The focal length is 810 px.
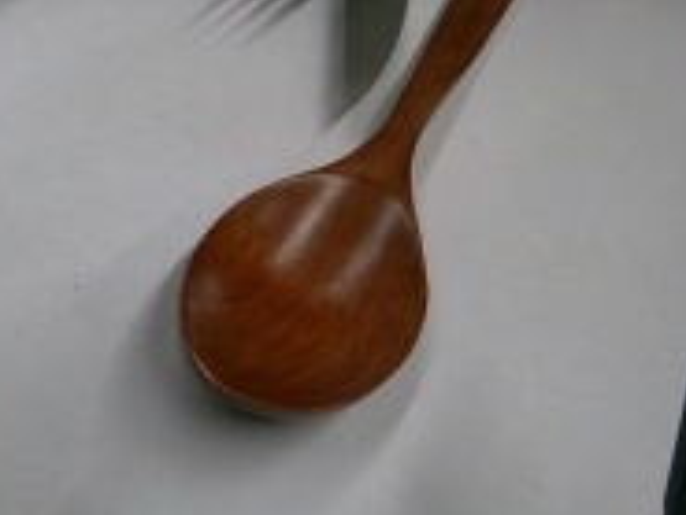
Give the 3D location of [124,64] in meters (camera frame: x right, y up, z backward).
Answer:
(-0.053, 0.046, -0.192)

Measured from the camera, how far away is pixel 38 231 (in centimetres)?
15.2

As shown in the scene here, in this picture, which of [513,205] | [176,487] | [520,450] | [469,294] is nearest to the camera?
[176,487]

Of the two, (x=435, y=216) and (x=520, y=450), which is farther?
(x=435, y=216)

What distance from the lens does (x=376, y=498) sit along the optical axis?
135mm

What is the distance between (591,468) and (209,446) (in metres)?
0.070

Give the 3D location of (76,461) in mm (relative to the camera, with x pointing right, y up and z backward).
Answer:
(-43, -33, -123)

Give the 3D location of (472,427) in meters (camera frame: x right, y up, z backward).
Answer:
(0.023, -0.031, -0.150)

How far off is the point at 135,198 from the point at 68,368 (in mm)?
44

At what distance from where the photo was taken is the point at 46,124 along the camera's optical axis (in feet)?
0.565

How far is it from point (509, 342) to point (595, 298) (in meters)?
0.026

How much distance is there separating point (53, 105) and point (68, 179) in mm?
24

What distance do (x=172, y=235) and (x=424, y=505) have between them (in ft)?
0.233

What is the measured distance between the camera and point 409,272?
0.502 feet

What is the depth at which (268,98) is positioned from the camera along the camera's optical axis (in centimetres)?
19.8

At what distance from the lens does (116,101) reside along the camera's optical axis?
0.600 feet

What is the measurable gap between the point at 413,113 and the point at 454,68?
0.093 feet

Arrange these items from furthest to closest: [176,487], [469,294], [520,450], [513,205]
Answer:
[513,205] > [469,294] > [520,450] > [176,487]

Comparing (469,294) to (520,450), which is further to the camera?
(469,294)

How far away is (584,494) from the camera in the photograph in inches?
5.80

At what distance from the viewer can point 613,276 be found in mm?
188

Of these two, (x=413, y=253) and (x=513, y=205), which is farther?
(x=513, y=205)

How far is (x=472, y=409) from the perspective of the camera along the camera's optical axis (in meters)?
0.153
